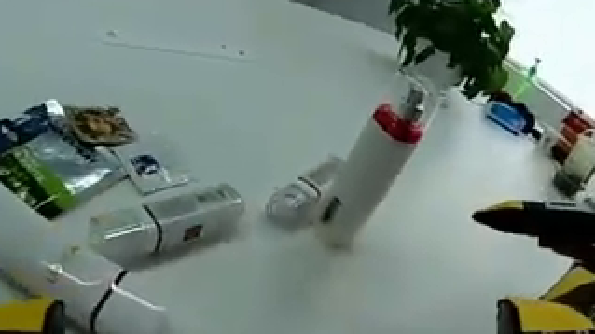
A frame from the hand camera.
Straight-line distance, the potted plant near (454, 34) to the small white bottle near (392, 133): 0.746 meters.
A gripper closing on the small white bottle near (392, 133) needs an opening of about 0.042 meters.
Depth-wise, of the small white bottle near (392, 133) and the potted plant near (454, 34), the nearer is the small white bottle.
